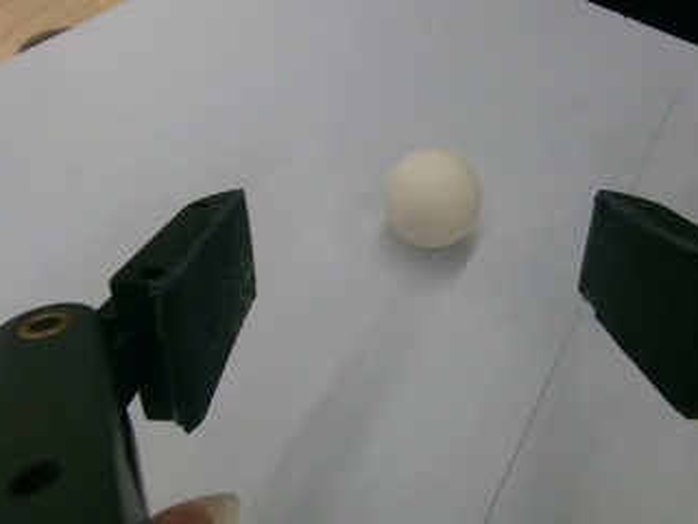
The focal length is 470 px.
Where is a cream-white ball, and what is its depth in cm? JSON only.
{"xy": [435, 186], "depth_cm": 17.6}
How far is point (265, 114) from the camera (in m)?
0.239
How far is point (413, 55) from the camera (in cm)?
28.0
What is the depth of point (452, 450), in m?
0.161
